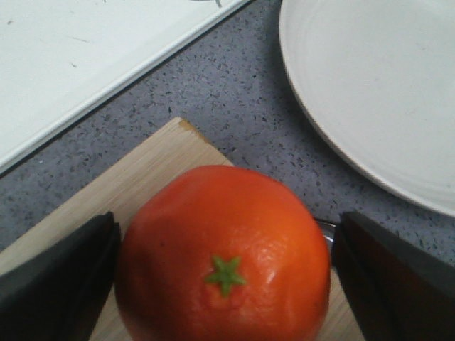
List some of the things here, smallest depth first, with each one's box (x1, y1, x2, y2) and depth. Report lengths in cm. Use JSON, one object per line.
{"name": "wooden cutting board", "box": [0, 118, 364, 341], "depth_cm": 16.6}
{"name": "white plate", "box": [0, 0, 248, 173], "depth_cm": 19.2}
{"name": "white plate", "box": [280, 0, 455, 217], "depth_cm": 20.9}

